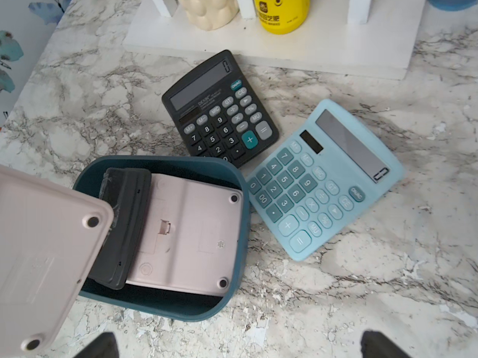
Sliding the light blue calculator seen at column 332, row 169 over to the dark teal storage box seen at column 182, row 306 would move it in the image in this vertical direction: down.
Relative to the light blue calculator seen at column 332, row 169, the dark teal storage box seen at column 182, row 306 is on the left in the image.
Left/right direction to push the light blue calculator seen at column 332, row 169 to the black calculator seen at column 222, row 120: left.
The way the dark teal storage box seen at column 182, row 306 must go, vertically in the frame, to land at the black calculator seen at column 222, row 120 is up.
